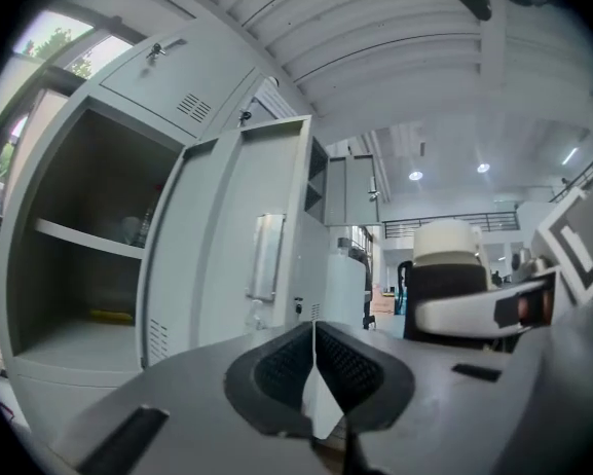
The cup seen at (445, 262) appears at a camera distance of 10 cm.
Pixel (249, 305) lies at roughly 14 cm from the camera.
From where the picture was taken, pixel (273, 218) is about 16 cm away.
Of pixel (200, 342) and pixel (341, 386), the one with the larger depth is pixel (200, 342).
Between pixel (204, 270) and pixel (448, 309), the lens is nearest to pixel (448, 309).
Seen from the camera, pixel (417, 131) lies at a depth of 283 cm.
Going straight from pixel (249, 305) to the cup seen at (445, 262) covers 19 cm.
Taking depth into account, pixel (341, 386) and pixel (204, 270) are 18 cm apart.
